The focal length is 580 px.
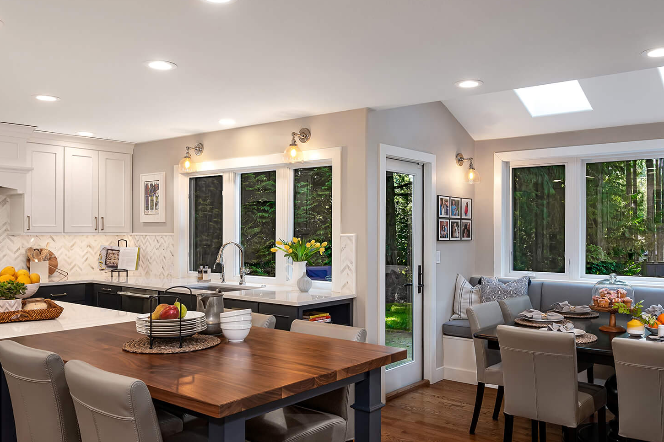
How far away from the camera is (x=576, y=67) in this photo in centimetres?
331

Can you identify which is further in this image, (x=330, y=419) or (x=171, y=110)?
(x=171, y=110)

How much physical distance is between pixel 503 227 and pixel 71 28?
422 cm

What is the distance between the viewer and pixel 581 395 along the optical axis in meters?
3.10

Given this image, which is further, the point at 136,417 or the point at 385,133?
the point at 385,133

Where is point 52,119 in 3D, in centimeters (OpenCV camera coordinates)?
(-240, -87, 523)

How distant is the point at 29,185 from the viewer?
5.78 metres

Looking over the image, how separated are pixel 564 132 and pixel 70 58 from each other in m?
4.15

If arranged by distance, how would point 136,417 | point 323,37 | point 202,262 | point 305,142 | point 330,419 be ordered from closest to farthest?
point 136,417 → point 330,419 → point 323,37 → point 305,142 → point 202,262

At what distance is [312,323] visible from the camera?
2886 mm

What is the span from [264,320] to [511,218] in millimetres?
3496

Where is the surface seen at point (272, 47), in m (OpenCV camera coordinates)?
(-0.30, -0.90, 3.07)

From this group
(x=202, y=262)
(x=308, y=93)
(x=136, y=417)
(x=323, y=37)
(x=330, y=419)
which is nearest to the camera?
(x=136, y=417)

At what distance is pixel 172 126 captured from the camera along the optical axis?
552cm

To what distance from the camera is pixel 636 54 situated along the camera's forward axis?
304 centimetres

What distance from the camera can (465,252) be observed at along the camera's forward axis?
564cm

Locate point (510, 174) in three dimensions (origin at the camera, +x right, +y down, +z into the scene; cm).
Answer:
(182, -47, 580)

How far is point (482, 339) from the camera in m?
3.76

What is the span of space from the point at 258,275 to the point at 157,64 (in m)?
2.50

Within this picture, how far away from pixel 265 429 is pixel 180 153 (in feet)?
14.5

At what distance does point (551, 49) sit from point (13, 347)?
9.13ft

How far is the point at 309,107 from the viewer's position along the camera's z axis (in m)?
4.56

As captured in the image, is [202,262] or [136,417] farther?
[202,262]
